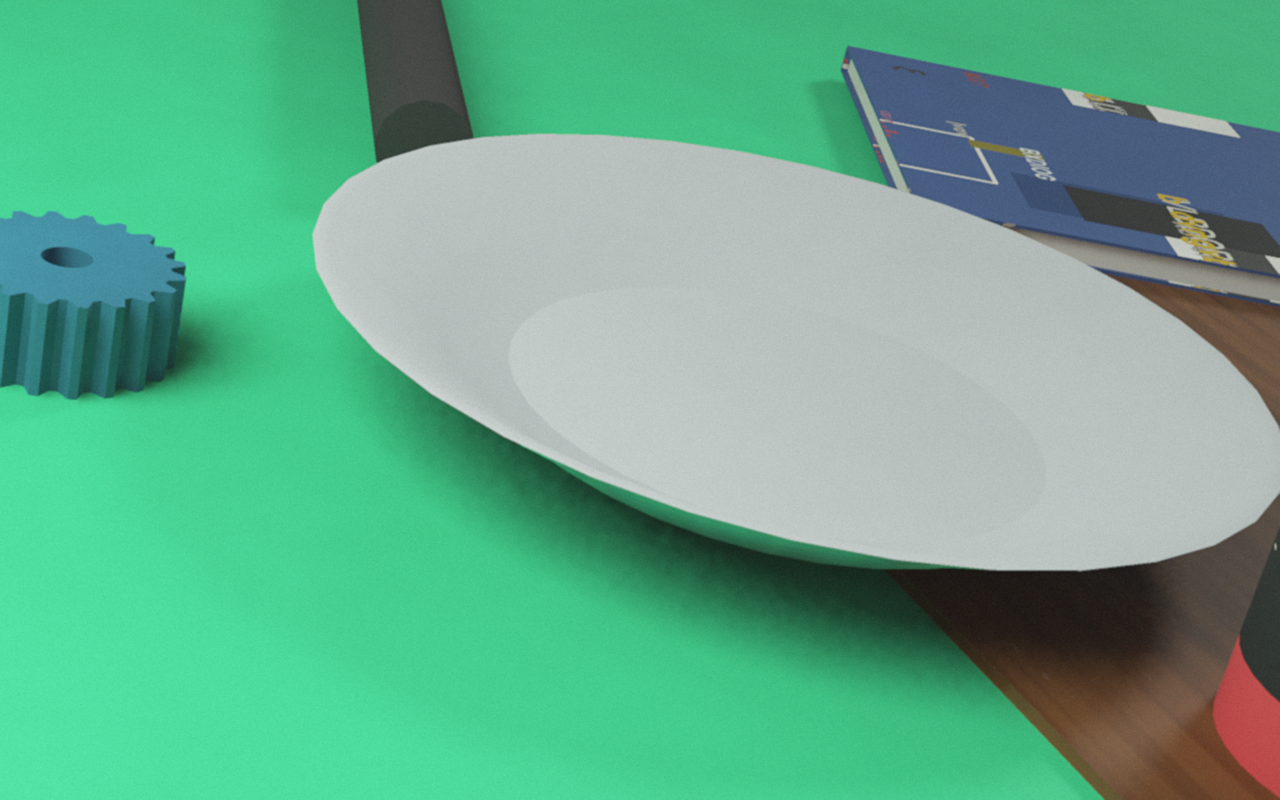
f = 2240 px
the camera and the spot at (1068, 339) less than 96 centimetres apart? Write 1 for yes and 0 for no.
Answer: 1
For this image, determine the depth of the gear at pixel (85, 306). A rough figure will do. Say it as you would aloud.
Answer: forty-two centimetres
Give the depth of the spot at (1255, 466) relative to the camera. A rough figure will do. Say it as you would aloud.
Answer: forty-five centimetres
